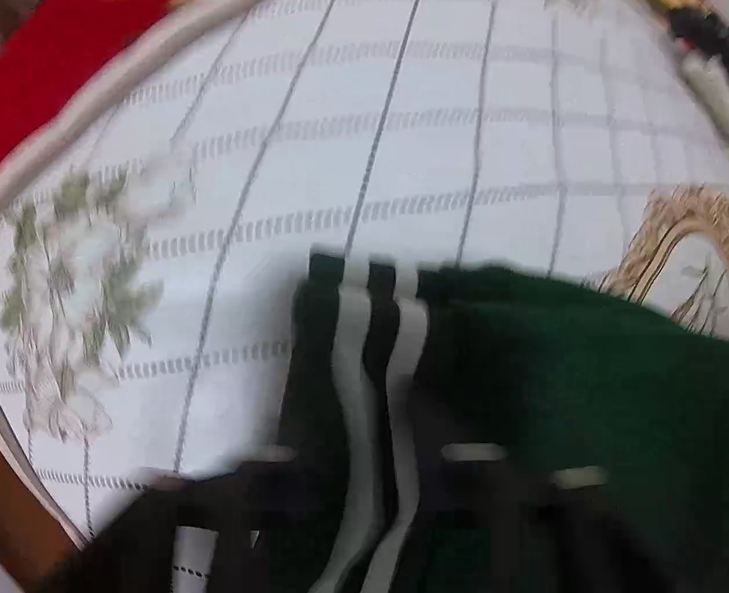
In camera coordinates, the white quilt seen at (x=362, y=131) has a depth of 158 mm.
In camera coordinates, the spot at (x=186, y=51) has a depth of 159 mm.
In camera coordinates, the spot at (x=346, y=85) has a depth of 162 mm.
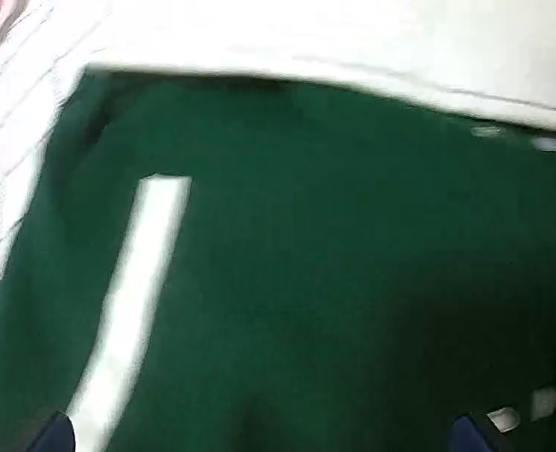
In camera coordinates, the spot at (x=18, y=399) has a depth of 193 mm.
In camera coordinates, the spot at (x=550, y=101) has a depth of 192 mm.
In camera coordinates, the spot at (x=516, y=298) has a depth of 164 mm.
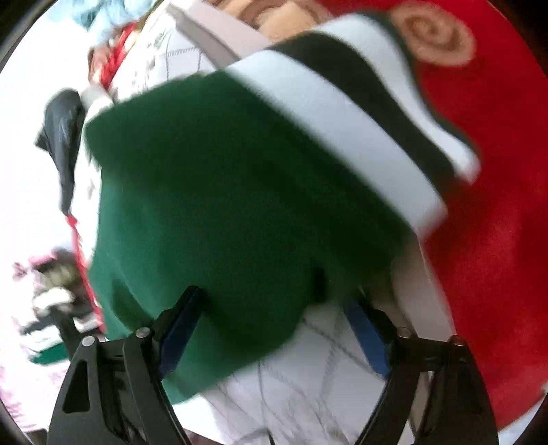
In camera coordinates, the spot at (x=388, y=107) has a depth of 89 mm.
In camera coordinates, the spot at (x=214, y=168) has a depth of 113 mm.
In camera coordinates, the spot at (x=399, y=169) has a depth of 94 mm.
